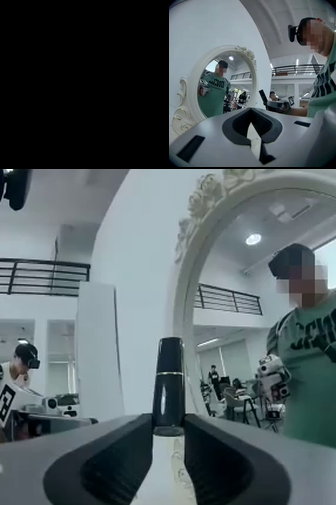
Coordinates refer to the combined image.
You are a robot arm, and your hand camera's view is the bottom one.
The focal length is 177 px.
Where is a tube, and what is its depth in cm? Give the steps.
Location: (167, 378)
Opposite edges: (168, 337), (168, 430)
Apparent size = 430 − 337 = 93 px
Actual size ≈ 6.6 cm
Distance = focal length × actual size ÷ apparent size = 177 × 6.6 ÷ 93 = 12.6 cm
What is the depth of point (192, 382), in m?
0.422
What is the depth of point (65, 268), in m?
3.294
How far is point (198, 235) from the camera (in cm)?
36.9
